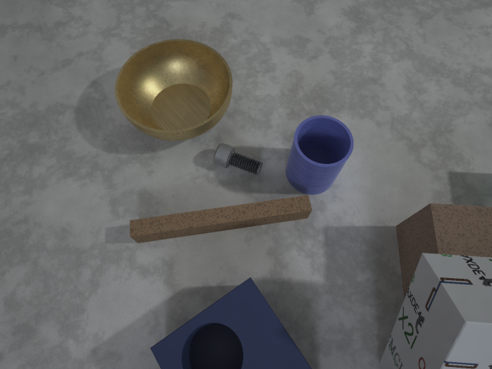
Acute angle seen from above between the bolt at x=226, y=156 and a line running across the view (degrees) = 23
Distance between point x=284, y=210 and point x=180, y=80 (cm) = 16
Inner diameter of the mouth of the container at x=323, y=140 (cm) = 4
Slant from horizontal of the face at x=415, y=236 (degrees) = 90
